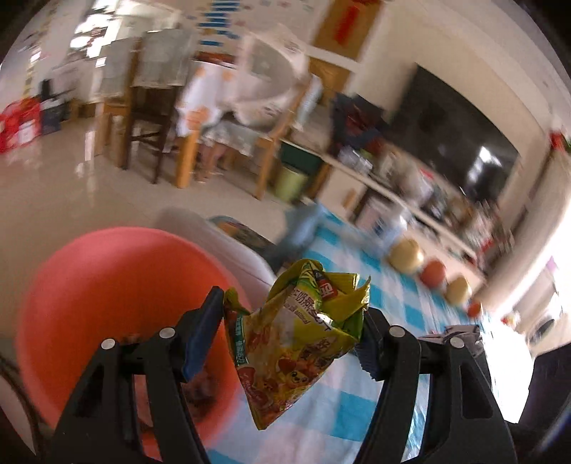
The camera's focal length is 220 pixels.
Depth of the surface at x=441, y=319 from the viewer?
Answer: 0.36 m, roughly.
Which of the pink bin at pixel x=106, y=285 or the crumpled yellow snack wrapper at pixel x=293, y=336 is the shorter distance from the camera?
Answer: The crumpled yellow snack wrapper sits closer.
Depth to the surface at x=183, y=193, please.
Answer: That's 1.21 m.
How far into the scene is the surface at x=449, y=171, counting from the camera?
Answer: I'd estimate 1.29 m.
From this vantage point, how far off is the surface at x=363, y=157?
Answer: Somewhere near 1.32 m.
